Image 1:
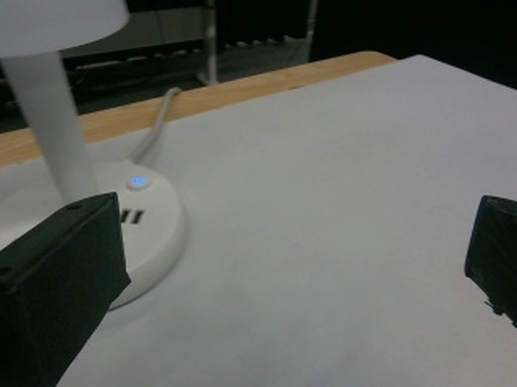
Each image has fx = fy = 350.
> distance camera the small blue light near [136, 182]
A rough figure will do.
approx. 24 cm
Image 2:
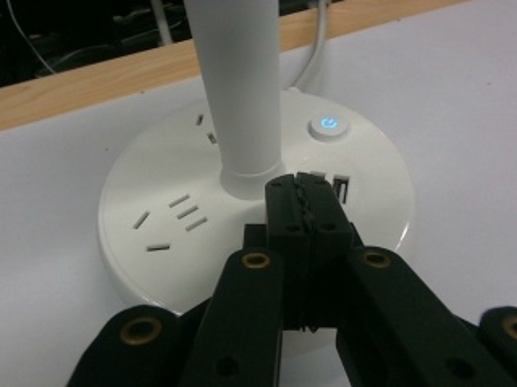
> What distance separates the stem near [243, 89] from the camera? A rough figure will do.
approx. 9 cm
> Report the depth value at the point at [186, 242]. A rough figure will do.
approx. 11 cm
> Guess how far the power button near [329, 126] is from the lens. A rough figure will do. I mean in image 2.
approx. 14 cm
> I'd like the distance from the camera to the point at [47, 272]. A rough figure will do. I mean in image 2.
approx. 15 cm
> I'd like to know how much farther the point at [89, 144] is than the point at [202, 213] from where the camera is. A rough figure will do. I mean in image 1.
approx. 6 cm
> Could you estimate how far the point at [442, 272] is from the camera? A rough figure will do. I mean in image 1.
approx. 24 cm
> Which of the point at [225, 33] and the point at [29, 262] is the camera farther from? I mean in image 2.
the point at [29, 262]
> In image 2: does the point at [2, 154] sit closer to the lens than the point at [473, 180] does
no
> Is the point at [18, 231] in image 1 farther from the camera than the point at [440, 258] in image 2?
yes
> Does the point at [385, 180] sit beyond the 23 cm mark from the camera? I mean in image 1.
yes
